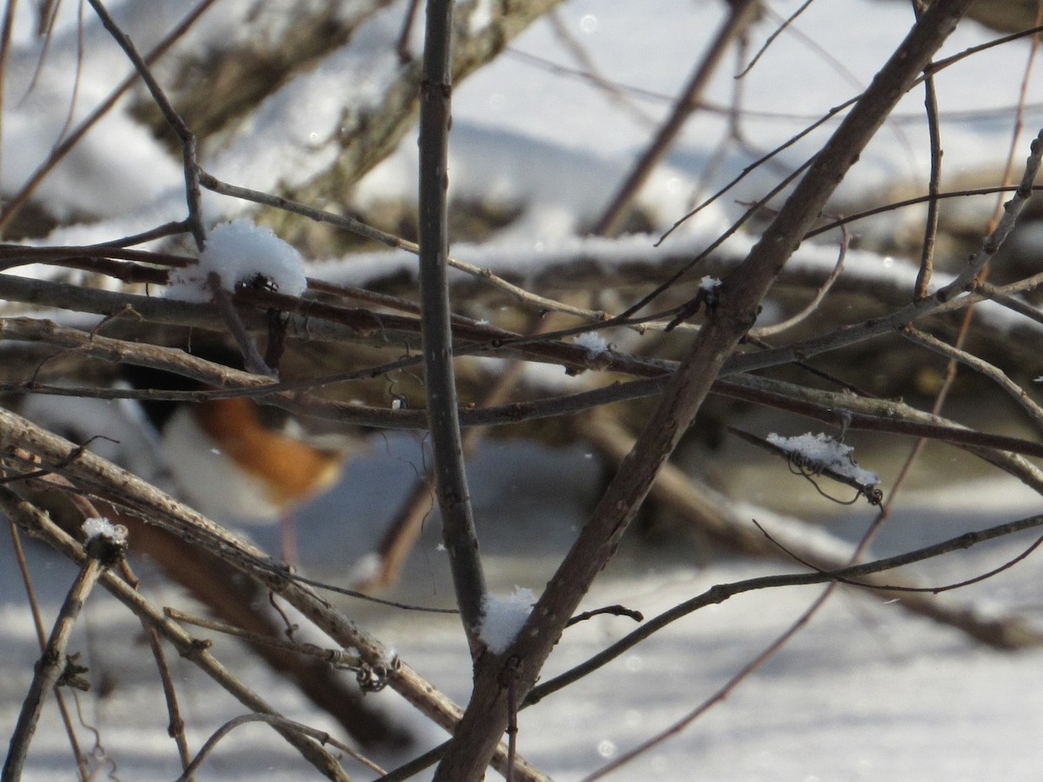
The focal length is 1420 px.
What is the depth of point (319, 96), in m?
0.46
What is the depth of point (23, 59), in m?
0.46
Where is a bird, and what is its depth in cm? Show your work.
Location: (235, 452)
Opposite edges: (122, 370), (306, 500)
Size in the image = sqrt((306 - 122)**2 + (500 - 370)**2) = 225 px
Actual size ~ 9.0 cm
Depth = focal length * actual size / size in the image = 1420 * 9.0 / 225 = 56.8 cm
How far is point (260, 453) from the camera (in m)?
0.56
